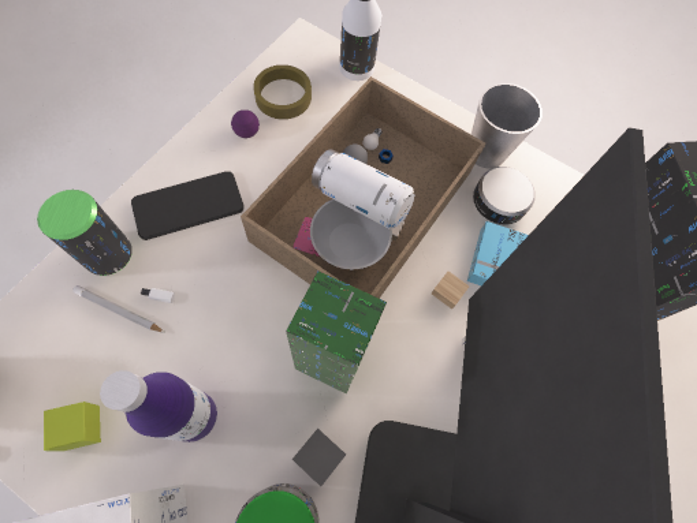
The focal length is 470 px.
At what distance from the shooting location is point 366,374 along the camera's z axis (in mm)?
614

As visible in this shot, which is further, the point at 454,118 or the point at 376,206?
the point at 454,118

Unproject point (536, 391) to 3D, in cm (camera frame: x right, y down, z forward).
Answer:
(12.7, 8.8, 32.1)

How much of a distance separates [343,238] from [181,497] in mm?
379

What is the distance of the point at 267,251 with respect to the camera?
2.166 feet

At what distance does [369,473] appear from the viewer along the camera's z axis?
559 millimetres

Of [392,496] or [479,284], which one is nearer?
[392,496]

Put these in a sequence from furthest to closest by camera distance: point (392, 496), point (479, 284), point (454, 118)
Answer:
1. point (454, 118)
2. point (479, 284)
3. point (392, 496)

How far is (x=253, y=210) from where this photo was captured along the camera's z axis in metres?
0.620

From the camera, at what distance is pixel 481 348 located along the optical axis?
0.464 meters

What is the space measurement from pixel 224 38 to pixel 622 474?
1.763 meters

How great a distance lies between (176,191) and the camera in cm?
69.3

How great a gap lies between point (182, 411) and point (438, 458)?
307 mm

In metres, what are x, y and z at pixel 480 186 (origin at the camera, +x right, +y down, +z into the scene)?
(0.195, -0.111, 0.698)

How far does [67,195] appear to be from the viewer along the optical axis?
1.815ft

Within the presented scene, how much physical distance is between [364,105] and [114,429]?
0.572m

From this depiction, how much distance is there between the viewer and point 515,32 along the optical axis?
173.9 cm
